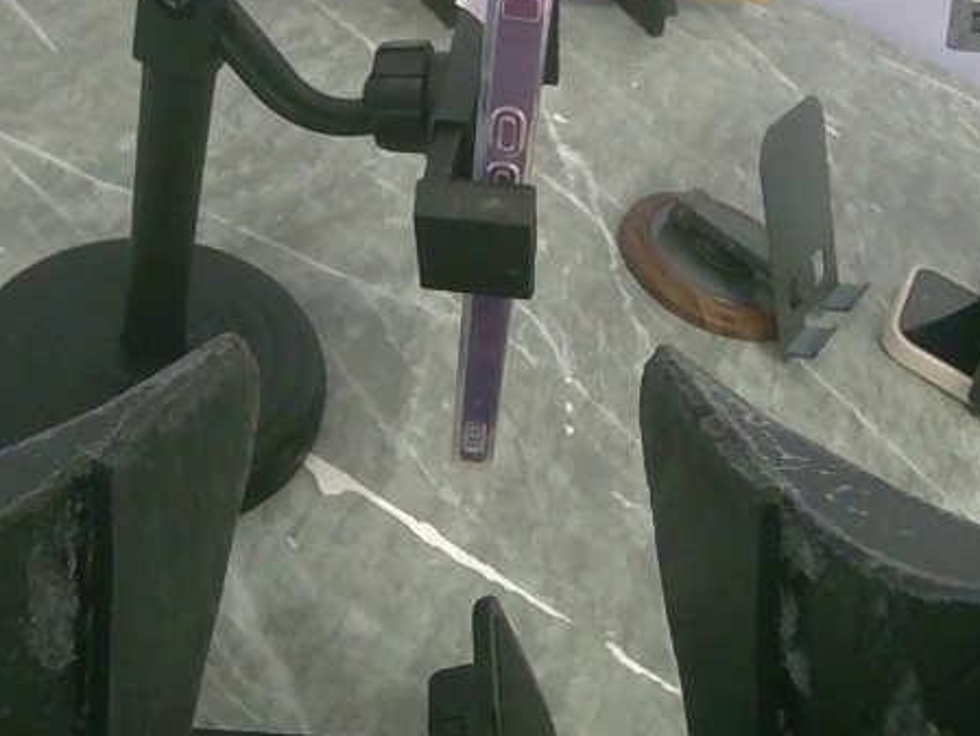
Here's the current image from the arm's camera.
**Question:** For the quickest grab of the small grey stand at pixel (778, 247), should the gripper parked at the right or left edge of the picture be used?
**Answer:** right

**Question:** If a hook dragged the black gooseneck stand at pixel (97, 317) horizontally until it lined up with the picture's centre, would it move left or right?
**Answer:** right

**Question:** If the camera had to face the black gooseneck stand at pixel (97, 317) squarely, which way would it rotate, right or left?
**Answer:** left

